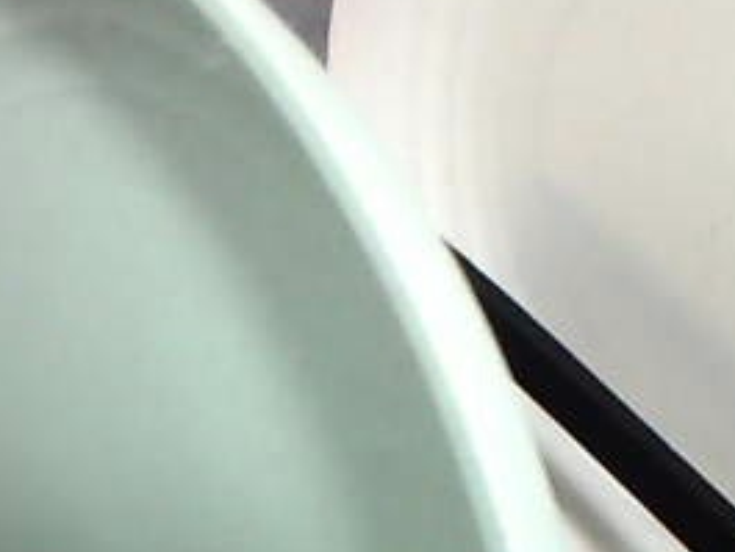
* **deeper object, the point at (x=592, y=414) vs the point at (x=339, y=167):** point at (x=592, y=414)
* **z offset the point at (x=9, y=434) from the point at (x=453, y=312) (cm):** 9
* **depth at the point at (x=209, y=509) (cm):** 17
